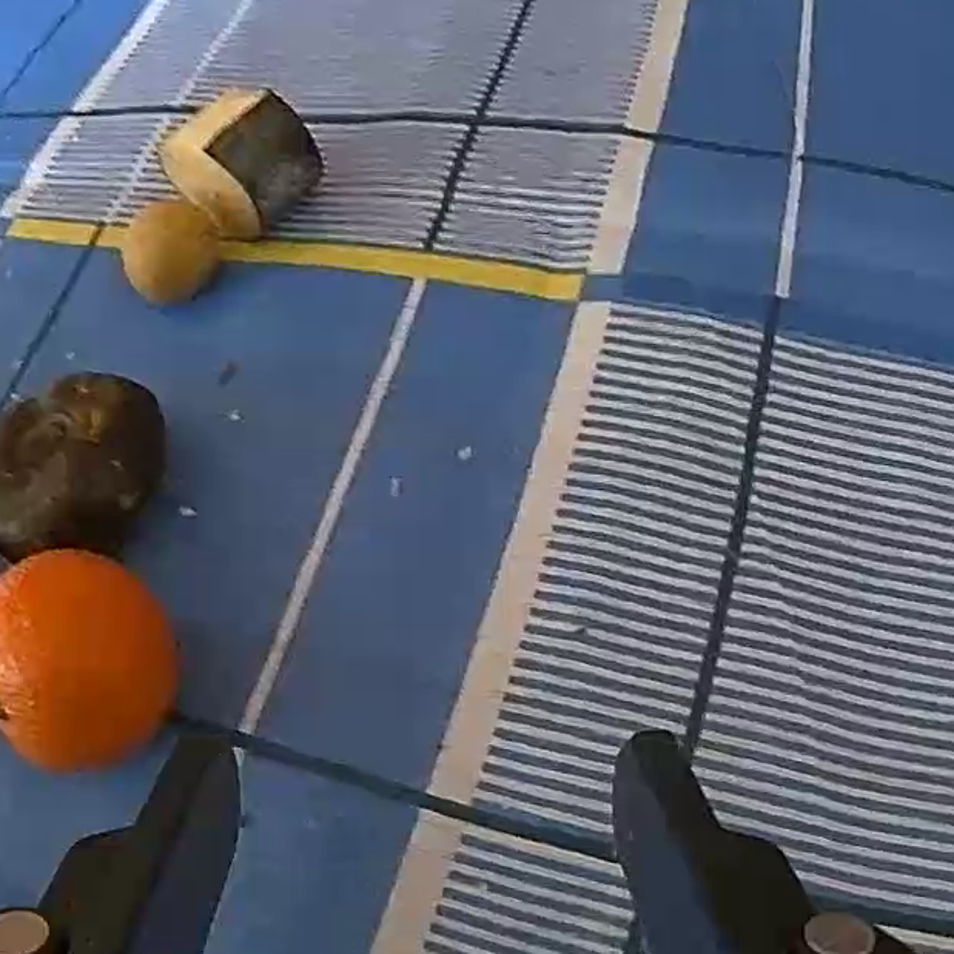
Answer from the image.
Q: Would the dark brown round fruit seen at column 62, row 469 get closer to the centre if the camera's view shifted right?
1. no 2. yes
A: 1
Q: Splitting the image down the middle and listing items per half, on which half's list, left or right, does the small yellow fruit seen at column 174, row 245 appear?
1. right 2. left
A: 2
